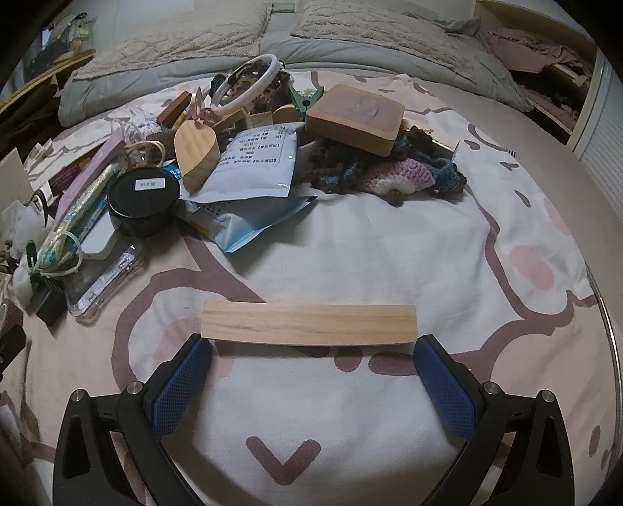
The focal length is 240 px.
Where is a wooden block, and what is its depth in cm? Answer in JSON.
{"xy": [308, 324], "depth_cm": 9.3}
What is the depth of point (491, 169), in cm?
18.7
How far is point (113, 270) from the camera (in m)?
0.107
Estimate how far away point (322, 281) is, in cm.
11.7
